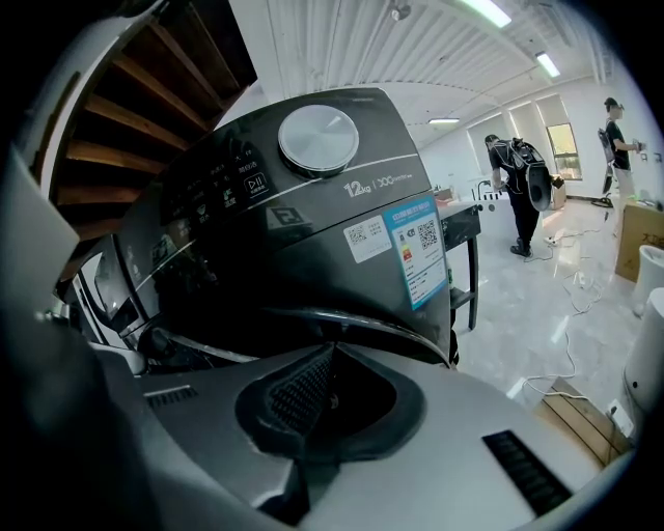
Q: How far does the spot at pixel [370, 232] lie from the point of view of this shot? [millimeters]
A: 138 mm, roughly.
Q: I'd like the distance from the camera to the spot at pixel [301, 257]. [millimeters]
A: That's 133 mm.
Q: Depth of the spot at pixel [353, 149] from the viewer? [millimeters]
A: 109 mm.
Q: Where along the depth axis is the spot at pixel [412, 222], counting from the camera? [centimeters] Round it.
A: Roughly 14 cm.
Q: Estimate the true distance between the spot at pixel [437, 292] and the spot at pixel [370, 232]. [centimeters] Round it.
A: The distance is about 12 cm.
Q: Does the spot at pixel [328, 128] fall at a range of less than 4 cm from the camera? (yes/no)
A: No
